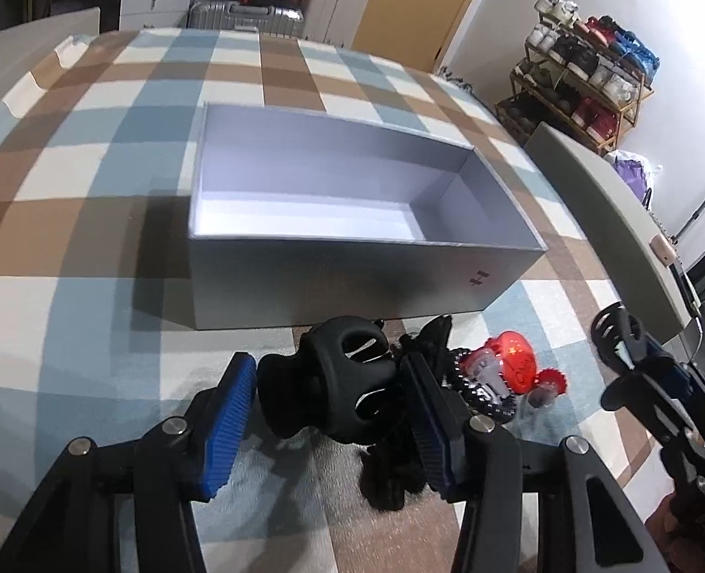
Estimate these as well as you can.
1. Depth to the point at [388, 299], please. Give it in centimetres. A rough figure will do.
Looks like 16 centimetres.
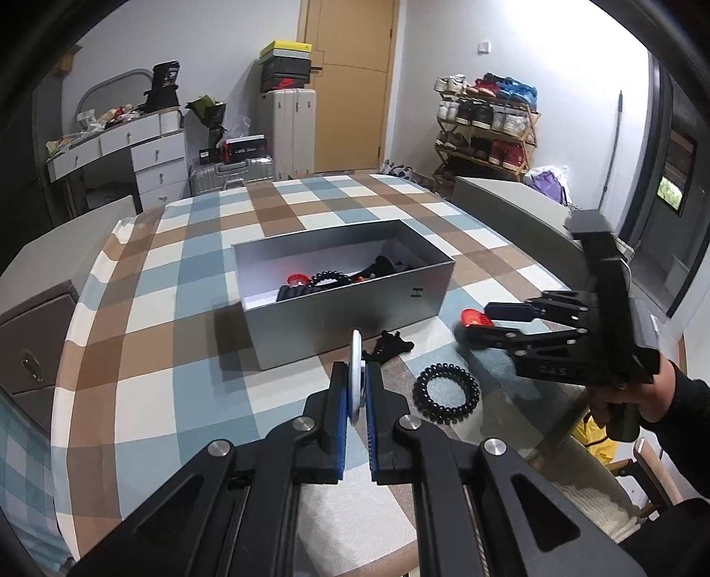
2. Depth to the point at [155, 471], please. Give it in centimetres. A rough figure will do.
Looks like 12 centimetres.
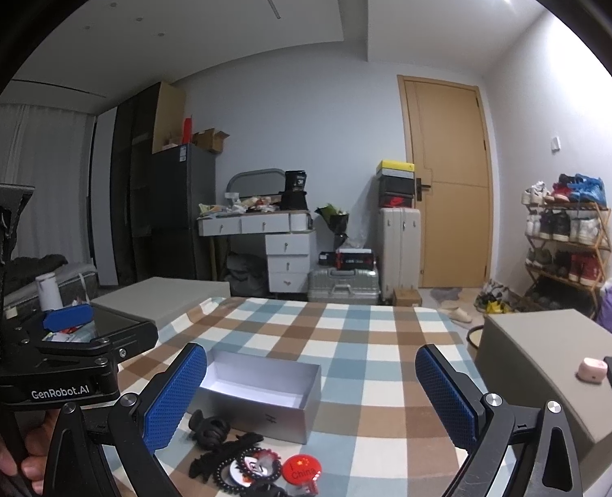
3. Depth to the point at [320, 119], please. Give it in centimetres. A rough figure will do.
Looks like 215 centimetres.
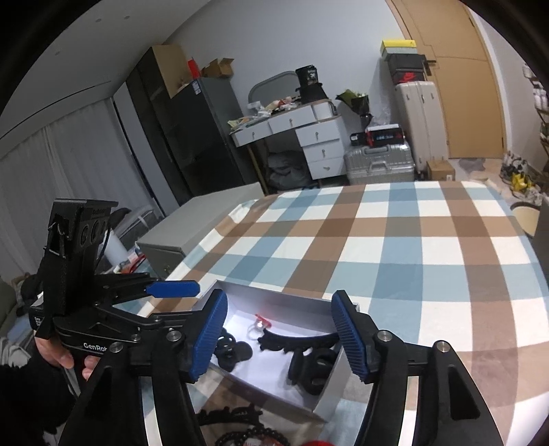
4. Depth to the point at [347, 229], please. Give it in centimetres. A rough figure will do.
Looks like 37 centimetres.
